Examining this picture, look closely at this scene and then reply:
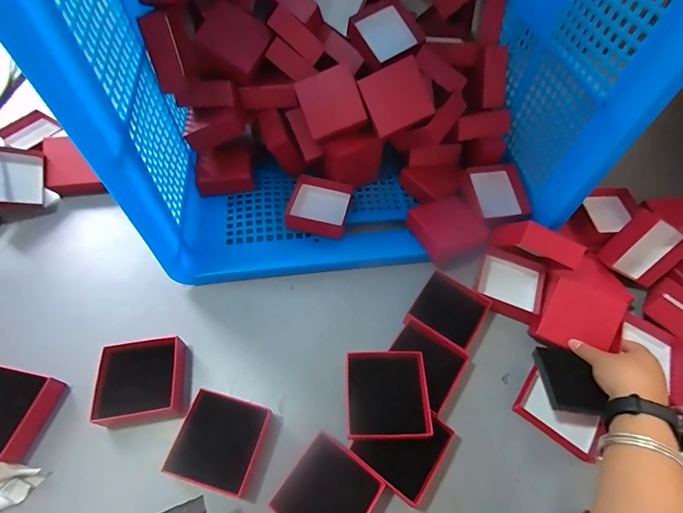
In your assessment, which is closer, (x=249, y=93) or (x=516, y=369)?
(x=516, y=369)

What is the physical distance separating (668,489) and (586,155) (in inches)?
13.56

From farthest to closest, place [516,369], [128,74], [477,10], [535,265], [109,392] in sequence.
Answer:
[477,10], [535,265], [516,369], [109,392], [128,74]

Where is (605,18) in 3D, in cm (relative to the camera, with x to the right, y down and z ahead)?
(28.7, -25.8, 39.0)

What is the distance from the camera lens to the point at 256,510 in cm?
38.2

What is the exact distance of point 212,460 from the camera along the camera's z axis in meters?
0.41

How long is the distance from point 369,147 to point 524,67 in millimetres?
257

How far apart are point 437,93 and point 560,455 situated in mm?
513

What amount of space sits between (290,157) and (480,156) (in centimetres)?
30.5

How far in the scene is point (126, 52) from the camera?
0.39 meters

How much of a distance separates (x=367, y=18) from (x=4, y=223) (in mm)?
656

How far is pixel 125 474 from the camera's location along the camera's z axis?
0.42m

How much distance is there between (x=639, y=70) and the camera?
36.1 centimetres

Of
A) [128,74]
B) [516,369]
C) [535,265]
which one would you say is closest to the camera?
[128,74]

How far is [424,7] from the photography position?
2.115 feet

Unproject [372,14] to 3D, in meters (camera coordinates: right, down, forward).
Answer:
(0.048, -0.381, 0.567)

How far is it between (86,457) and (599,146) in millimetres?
691

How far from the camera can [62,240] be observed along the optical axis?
1.886 feet

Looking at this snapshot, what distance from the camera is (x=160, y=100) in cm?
47.6

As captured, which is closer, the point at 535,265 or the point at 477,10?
the point at 535,265

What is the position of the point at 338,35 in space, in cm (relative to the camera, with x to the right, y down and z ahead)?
(-0.5, -36.2, 59.0)

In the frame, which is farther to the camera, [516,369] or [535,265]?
[535,265]

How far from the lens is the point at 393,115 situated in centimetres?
51.9
